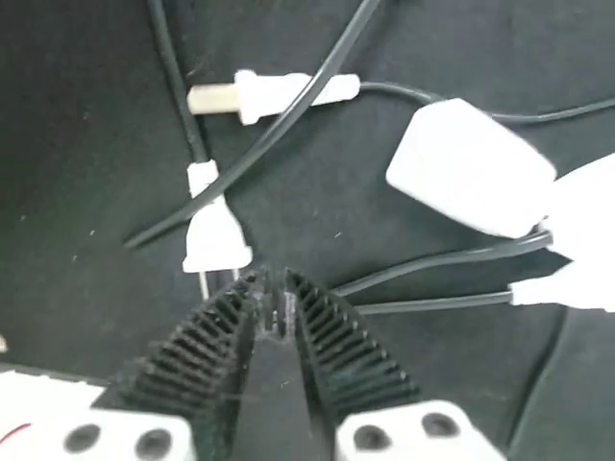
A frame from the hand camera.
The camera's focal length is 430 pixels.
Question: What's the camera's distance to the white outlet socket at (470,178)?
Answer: Approximately 139 millimetres.

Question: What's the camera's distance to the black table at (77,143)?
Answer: Approximately 143 millimetres.

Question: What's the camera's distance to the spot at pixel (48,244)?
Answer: Approximately 155 millimetres.

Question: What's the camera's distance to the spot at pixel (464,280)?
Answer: Approximately 173 millimetres.

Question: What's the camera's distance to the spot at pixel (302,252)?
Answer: Approximately 163 millimetres.

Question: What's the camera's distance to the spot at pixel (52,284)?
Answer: Approximately 161 millimetres.

